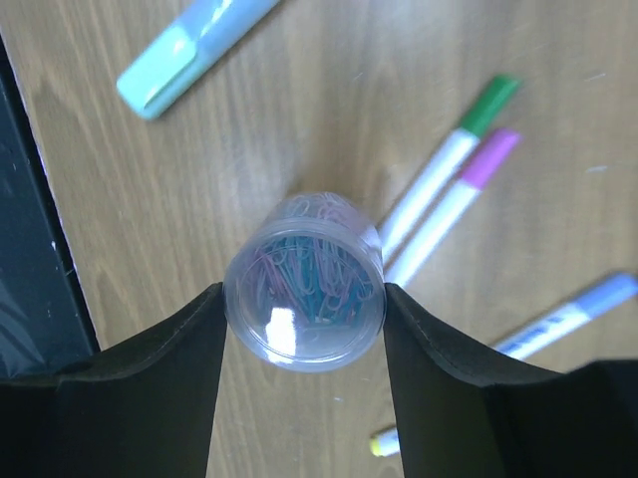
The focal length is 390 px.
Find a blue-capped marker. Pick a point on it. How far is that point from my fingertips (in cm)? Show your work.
Where the fingertips would meet: at (305, 292), depth ≈ 14.9 cm
Blue-capped marker: at (619, 288), depth ≈ 21.0 cm
Forward = object depth − fingertip depth = 21.0 − 14.9 = 6.1 cm
Right of the fingertips ≈ 16.7 cm
Down from the fingertips ≈ 0.6 cm
Straight-line distance = √(forward² + right² + down²) = √(6.1² + 16.7² + 0.6²) = 17.8 cm
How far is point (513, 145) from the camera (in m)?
0.193
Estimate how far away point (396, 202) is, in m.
0.208
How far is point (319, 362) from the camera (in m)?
0.149
